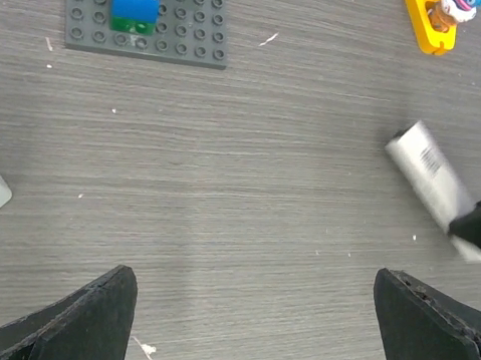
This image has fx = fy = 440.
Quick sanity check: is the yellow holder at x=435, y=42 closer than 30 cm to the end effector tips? no
